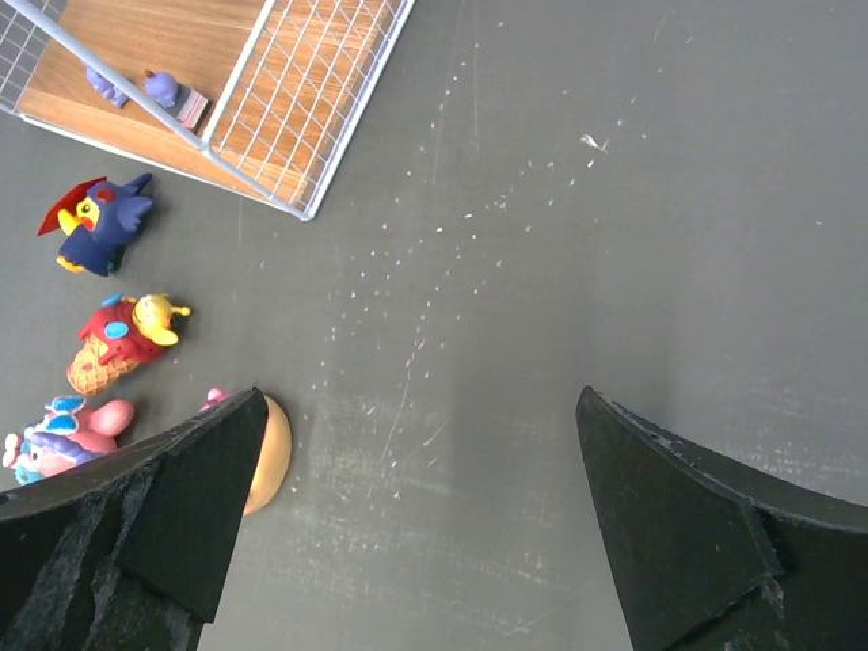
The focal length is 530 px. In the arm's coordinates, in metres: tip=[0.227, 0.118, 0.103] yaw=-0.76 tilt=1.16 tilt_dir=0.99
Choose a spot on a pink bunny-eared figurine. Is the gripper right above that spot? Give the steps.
Pink bunny-eared figurine: at (73, 434)
Going straight down, the gripper lands at: (503, 426)
Error right in the picture ≈ -0.228 m
Error up in the picture ≈ -0.001 m
Picture right, in the arm's axes = (cos(yaw), sin(yaw)) = (cos(-0.76), sin(-0.76)) = (0.725, -0.689)
Picture up, in the arm's axes = (-sin(yaw), cos(yaw)) = (0.689, 0.725)
Move = error right × picture right + error up × picture up = -0.228 × (0.725, -0.689) + (-0.001) × (0.689, 0.725) = (-0.166, 0.156) m
Goal = tip + move = (0.227, 0.118) + (-0.166, 0.156) = (0.061, 0.274) m
Distance to move = √((-0.166)² + 0.156²) = 0.228 m
Lined up (within 0.02 m)? 0.228 ≥ 0.02, so no
